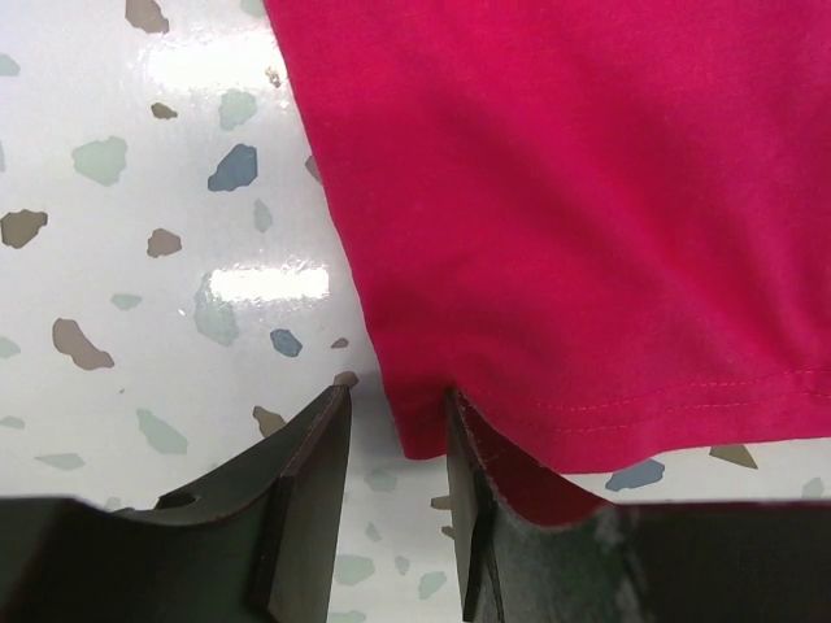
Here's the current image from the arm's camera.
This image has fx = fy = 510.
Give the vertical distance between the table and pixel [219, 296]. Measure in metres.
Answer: 0.000 m.
